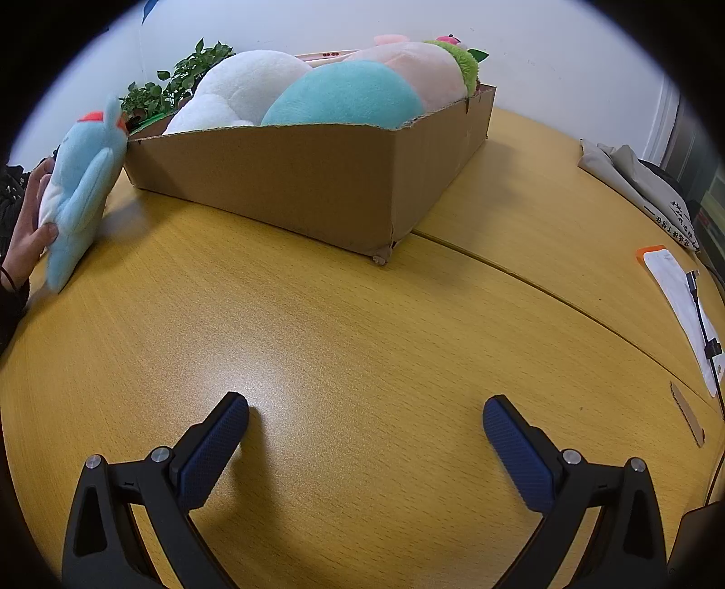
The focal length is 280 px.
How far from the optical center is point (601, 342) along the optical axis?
12.9 centimetres

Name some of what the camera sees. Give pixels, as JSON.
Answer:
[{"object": "cable", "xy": [701, 318]}, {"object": "small brown tag", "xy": [686, 412]}]

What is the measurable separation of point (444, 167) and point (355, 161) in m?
0.102

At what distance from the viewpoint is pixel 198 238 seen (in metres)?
0.186

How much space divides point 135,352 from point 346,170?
0.159m

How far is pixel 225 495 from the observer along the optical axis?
0.087 metres

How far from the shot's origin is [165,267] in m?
0.167

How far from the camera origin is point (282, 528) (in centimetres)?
8.1

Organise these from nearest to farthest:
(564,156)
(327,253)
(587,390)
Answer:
(587,390), (327,253), (564,156)

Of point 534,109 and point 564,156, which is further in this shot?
point 534,109

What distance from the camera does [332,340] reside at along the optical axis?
13.3 cm

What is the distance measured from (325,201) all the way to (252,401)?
4.35 inches

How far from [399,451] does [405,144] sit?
0.438 feet

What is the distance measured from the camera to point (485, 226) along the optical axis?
0.191 meters

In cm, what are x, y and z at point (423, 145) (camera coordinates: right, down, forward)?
(3.2, -9.2, 13.1)

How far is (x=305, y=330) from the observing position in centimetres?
13.6

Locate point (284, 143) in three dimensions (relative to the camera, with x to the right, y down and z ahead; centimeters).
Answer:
(-4.2, -8.9, 12.2)

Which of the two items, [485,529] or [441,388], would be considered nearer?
[485,529]
